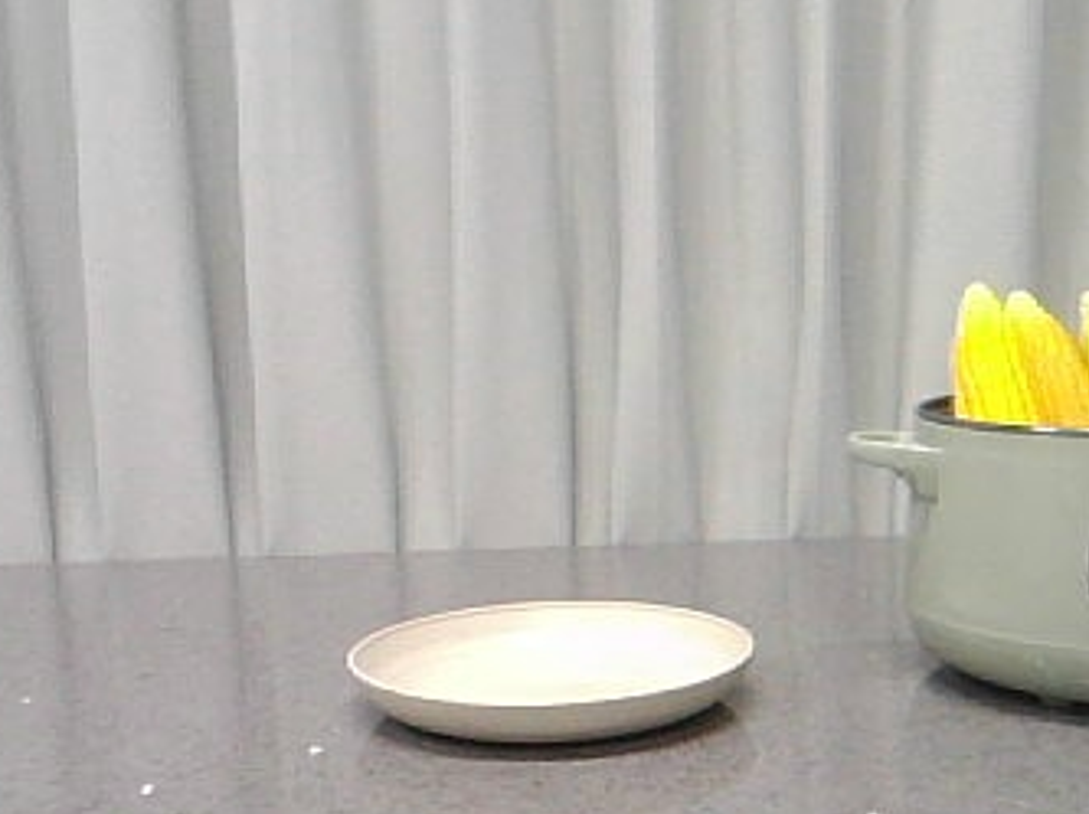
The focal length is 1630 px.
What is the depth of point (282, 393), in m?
1.197
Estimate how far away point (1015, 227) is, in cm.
116.9
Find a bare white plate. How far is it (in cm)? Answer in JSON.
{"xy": [515, 668], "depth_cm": 86.5}
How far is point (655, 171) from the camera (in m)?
1.127
